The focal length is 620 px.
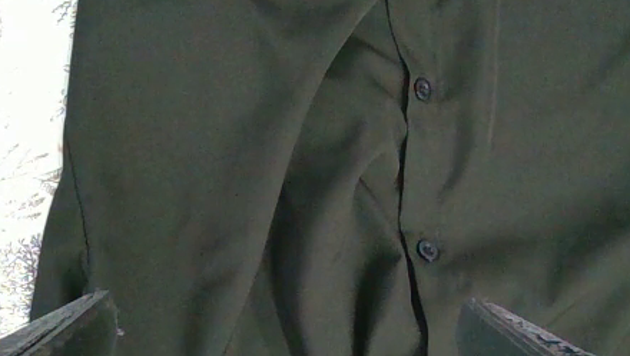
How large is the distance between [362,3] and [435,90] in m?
0.067

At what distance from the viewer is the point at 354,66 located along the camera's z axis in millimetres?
332

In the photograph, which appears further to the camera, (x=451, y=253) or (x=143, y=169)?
(x=451, y=253)

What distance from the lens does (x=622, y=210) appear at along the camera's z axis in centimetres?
38.7

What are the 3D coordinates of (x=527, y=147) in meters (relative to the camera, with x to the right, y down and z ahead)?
(0.127, -0.017, 0.376)

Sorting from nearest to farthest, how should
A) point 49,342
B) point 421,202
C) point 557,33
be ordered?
point 49,342
point 421,202
point 557,33

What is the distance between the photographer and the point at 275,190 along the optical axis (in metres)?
0.301

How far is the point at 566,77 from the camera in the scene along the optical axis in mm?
388

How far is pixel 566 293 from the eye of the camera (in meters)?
0.362

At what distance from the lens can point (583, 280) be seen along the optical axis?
1.201ft

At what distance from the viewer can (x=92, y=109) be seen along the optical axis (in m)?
0.296

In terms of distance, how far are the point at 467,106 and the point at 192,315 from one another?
7.64 inches

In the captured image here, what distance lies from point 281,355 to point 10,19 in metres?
0.211

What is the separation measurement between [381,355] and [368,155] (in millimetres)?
105

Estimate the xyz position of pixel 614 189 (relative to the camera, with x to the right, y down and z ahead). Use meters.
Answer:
(0.187, 0.008, 0.390)

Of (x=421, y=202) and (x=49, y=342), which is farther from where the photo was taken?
(x=421, y=202)

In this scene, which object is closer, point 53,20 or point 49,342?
point 49,342

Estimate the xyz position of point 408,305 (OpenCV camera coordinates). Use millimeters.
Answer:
(50, 69, 330)

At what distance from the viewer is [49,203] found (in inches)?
11.68

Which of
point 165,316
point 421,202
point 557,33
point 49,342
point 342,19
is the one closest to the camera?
point 49,342

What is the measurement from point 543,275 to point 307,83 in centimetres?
18.3

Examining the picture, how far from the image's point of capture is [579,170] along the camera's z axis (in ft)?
1.266

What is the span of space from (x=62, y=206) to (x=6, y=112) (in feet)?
0.173
